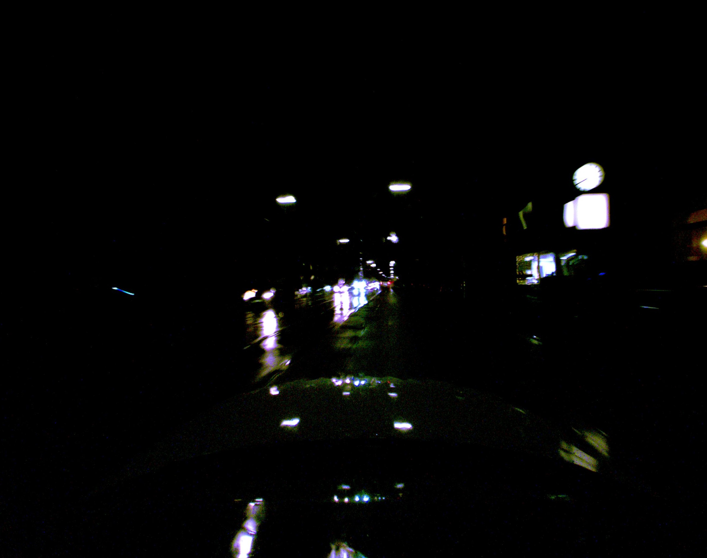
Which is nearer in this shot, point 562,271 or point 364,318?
point 364,318

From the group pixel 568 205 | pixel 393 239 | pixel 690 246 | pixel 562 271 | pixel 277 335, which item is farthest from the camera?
pixel 393 239

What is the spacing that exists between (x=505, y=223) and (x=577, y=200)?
741 inches

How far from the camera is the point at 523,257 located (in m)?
22.3

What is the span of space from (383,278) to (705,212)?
157 feet

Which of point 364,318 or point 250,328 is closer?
point 250,328

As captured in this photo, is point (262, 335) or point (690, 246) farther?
point (690, 246)

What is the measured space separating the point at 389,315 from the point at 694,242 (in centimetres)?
1159

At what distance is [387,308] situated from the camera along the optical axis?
15572mm

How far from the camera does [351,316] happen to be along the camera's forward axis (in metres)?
11.4

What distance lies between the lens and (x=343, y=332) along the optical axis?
801 centimetres

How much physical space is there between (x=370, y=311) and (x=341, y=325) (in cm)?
499

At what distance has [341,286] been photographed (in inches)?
1502

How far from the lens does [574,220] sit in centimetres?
872

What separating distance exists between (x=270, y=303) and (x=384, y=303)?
761 centimetres

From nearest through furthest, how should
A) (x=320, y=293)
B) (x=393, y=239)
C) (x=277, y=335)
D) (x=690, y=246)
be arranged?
(x=277, y=335)
(x=690, y=246)
(x=320, y=293)
(x=393, y=239)

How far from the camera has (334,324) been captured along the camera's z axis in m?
9.20

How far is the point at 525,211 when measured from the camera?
2168 centimetres

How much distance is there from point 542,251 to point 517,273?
13.0ft

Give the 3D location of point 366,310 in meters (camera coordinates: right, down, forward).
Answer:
(0.42, 1.73, 14.18)

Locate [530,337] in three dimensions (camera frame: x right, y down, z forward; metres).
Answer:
(4.79, 1.66, 7.35)

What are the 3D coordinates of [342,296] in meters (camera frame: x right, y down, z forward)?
(-2.24, 2.72, 38.16)

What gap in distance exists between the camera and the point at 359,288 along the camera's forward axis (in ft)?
183
